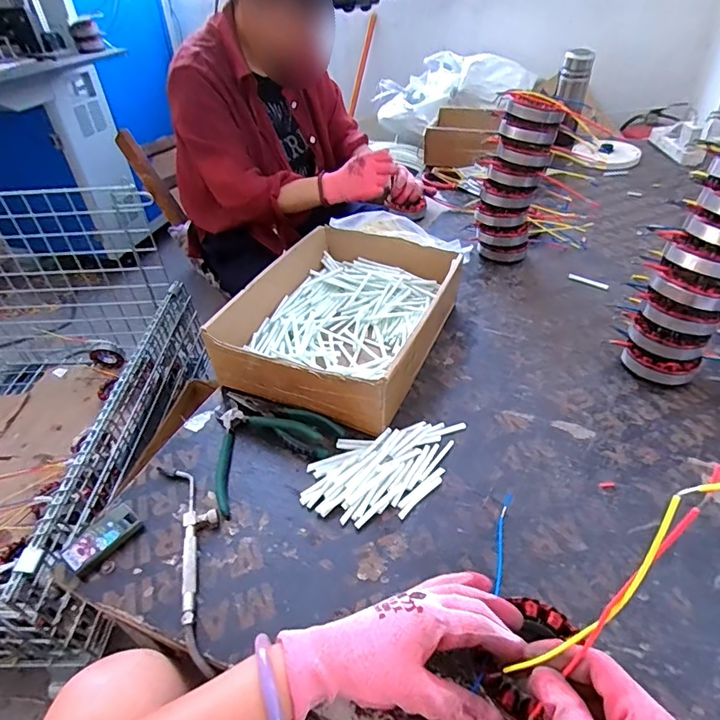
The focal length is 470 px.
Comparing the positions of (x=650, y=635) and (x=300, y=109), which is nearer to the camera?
(x=650, y=635)

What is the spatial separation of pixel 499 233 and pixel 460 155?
0.479 m

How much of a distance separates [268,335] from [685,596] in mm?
527

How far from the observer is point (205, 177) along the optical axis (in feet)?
3.064

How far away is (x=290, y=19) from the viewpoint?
35.42 inches

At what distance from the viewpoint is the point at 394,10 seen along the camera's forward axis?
166.6 centimetres

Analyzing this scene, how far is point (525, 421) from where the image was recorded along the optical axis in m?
0.558

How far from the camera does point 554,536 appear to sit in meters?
0.448

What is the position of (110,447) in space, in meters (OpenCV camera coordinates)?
(-0.461, 0.161, 0.871)

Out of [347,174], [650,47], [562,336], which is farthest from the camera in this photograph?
[650,47]

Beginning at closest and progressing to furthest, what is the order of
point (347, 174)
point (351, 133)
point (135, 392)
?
point (347, 174) → point (135, 392) → point (351, 133)

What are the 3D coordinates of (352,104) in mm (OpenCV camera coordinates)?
(-28, -1019, 1882)

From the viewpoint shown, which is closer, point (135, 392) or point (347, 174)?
point (347, 174)

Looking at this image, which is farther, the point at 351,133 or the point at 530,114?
the point at 351,133

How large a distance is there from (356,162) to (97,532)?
2.358ft

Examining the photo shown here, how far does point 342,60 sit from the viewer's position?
1804mm

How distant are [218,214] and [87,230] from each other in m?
0.340

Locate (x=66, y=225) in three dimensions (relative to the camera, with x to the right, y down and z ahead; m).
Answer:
(-0.671, -0.307, 1.078)

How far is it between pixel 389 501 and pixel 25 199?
1073 mm

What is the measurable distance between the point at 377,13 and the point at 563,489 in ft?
6.027

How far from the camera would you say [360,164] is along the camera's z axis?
2.845 ft

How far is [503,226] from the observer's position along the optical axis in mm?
792

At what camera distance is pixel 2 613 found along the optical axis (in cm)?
69.9
